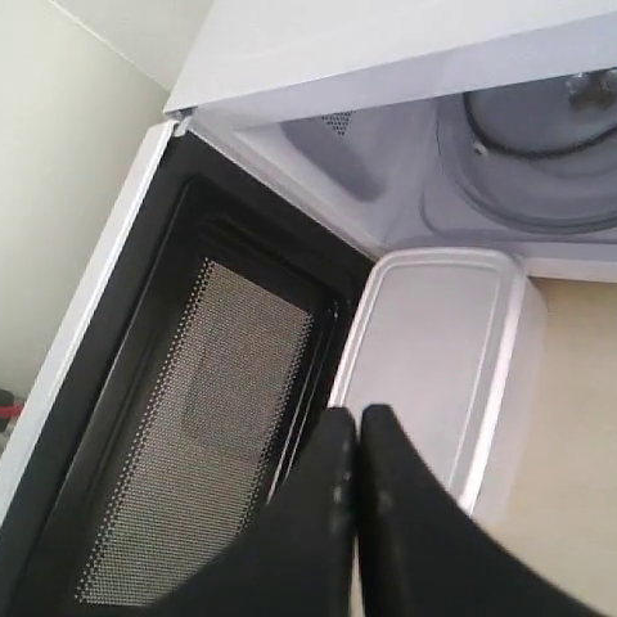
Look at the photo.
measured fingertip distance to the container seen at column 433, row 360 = 12.8 inches
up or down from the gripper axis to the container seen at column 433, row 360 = down
